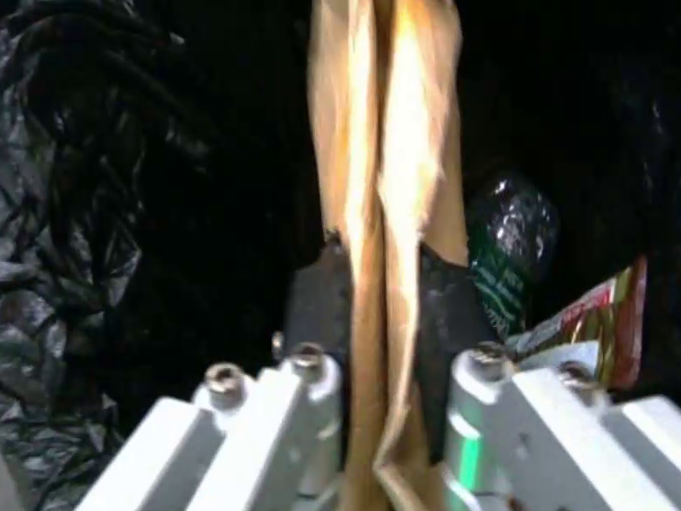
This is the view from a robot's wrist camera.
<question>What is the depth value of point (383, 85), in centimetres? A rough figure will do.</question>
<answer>Approx. 13 centimetres</answer>
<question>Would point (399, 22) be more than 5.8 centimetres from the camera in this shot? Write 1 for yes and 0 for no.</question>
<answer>1</answer>
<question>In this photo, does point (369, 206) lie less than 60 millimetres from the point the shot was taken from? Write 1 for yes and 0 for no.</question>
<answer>0</answer>
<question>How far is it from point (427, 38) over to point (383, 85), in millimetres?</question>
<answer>Approx. 16 millimetres</answer>
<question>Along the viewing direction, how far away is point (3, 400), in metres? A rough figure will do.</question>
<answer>Approx. 0.24 metres</answer>
